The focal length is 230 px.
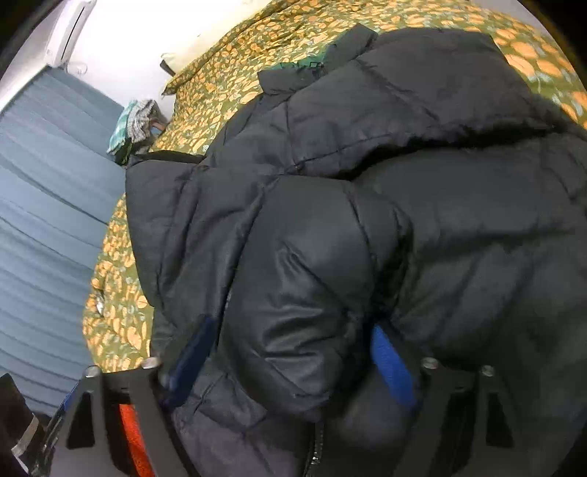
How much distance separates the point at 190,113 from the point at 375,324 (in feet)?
3.918

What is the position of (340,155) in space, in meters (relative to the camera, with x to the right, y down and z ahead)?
(0.035, -0.070, 0.146)

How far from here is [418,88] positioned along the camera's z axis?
127mm

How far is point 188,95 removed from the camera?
44.24 inches

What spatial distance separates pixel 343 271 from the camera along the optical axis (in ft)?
0.285

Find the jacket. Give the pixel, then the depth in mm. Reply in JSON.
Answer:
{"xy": [301, 293], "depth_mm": 86}

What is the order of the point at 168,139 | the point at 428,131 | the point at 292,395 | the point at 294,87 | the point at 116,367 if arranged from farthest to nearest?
1. the point at 168,139
2. the point at 116,367
3. the point at 294,87
4. the point at 428,131
5. the point at 292,395

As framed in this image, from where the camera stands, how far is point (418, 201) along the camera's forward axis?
0.323 ft

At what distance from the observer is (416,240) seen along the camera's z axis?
9.4 centimetres

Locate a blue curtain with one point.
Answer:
(44, 219)

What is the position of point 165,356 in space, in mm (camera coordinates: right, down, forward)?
(-46, 37, 68)

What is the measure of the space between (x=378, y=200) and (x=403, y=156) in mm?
55

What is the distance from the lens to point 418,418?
0.131 ft

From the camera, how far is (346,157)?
143 millimetres

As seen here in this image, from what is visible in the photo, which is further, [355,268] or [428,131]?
[428,131]

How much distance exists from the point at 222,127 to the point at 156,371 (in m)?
0.471

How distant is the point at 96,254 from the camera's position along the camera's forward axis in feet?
4.374

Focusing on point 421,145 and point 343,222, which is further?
point 421,145

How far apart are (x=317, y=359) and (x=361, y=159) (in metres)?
0.123
